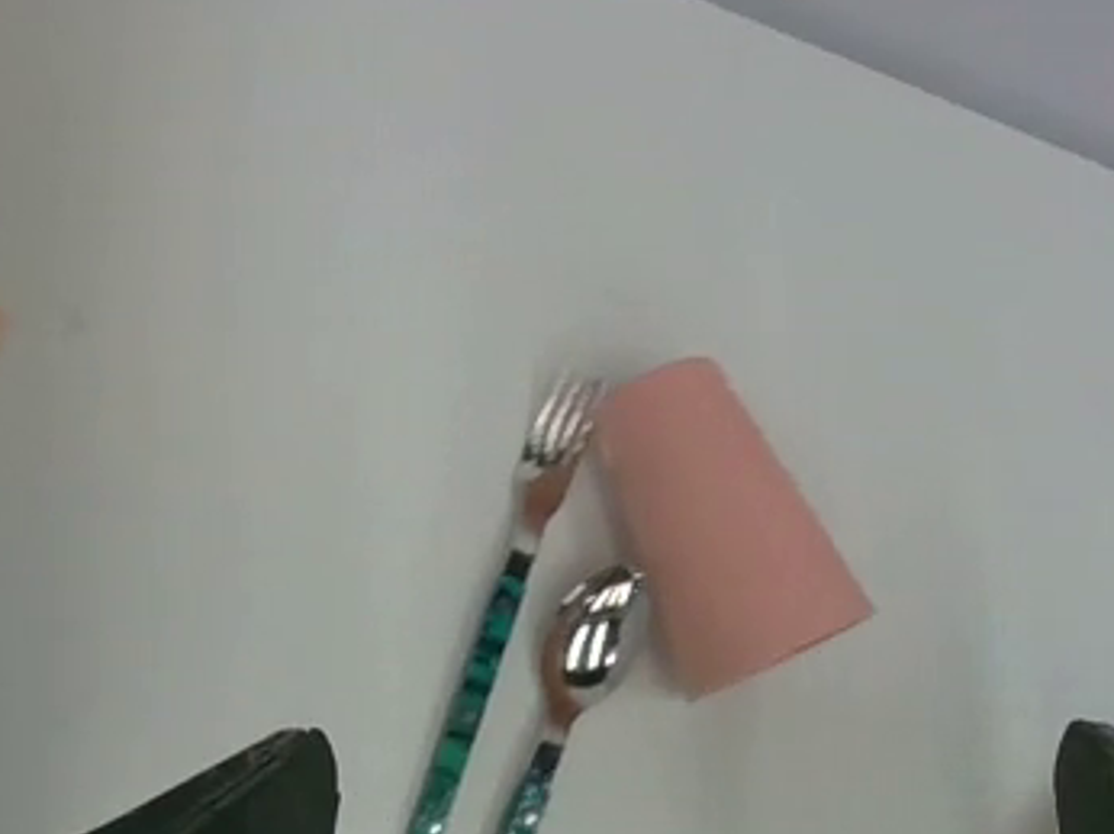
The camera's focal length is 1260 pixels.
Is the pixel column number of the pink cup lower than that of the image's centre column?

no

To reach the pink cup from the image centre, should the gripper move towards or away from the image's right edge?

towards

